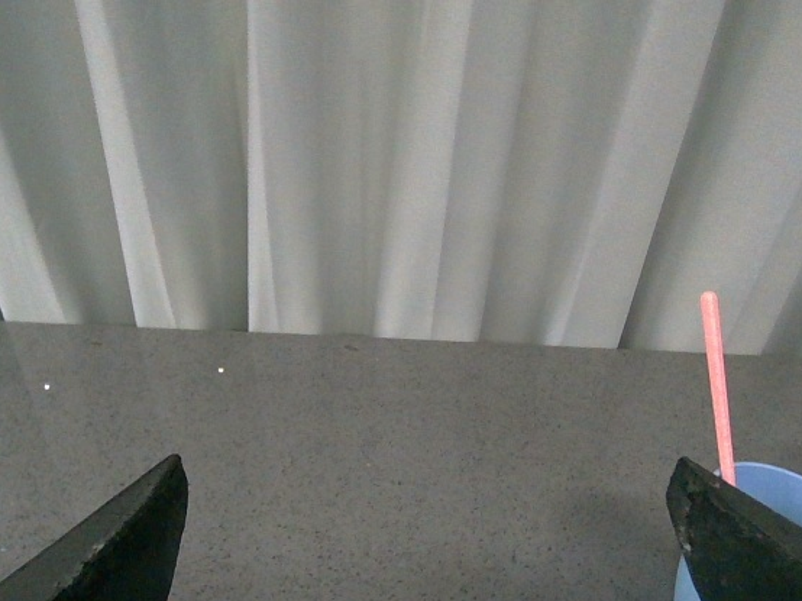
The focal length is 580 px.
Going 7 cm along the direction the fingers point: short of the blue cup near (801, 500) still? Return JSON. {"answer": true}
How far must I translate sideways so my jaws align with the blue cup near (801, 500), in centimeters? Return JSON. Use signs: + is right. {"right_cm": 25}
